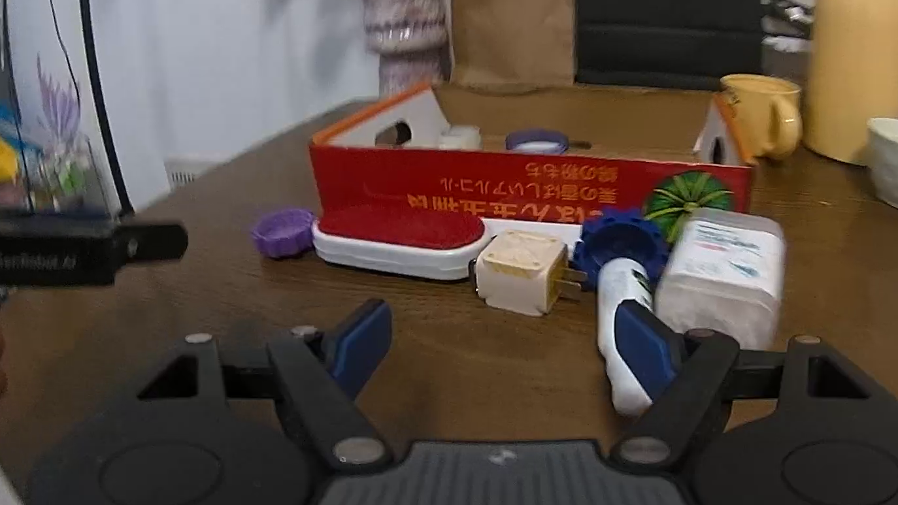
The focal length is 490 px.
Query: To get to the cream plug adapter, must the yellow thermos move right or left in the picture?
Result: left
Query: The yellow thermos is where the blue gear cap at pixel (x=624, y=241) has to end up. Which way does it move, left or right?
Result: right
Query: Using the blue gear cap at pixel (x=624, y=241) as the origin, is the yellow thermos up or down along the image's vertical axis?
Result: up
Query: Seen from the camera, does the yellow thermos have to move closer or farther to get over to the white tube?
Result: closer
